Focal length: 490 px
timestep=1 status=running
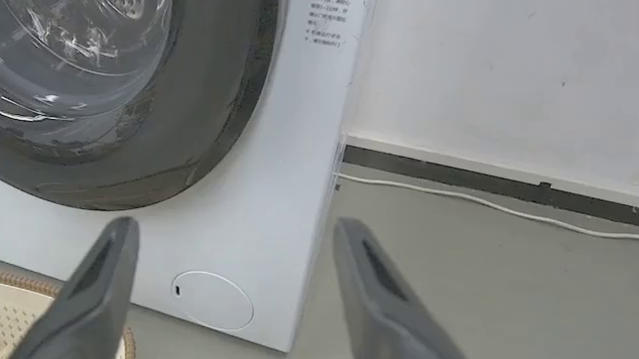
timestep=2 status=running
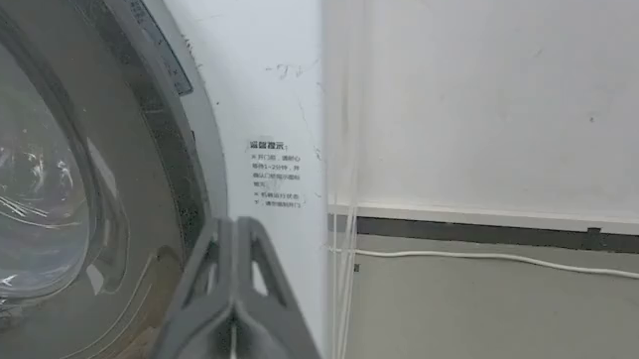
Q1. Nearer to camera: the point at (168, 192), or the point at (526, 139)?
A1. the point at (168, 192)

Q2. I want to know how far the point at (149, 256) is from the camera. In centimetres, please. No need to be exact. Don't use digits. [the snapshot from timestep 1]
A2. fifty-nine centimetres

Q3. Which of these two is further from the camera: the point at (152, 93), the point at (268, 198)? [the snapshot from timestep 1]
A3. the point at (268, 198)

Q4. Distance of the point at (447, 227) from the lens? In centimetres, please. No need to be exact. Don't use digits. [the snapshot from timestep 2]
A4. ninety-five centimetres

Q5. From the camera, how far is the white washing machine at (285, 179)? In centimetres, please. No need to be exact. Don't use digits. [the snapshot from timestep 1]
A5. forty-eight centimetres

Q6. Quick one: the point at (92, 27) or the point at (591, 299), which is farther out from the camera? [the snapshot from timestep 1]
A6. the point at (591, 299)

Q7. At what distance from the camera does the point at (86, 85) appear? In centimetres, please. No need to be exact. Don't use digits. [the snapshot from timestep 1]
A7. fifty-two centimetres

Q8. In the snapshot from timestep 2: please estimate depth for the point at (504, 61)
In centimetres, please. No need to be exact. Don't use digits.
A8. seventy-eight centimetres

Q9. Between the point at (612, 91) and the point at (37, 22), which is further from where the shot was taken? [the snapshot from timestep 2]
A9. the point at (612, 91)

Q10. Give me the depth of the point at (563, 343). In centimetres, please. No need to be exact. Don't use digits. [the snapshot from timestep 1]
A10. seventy-nine centimetres

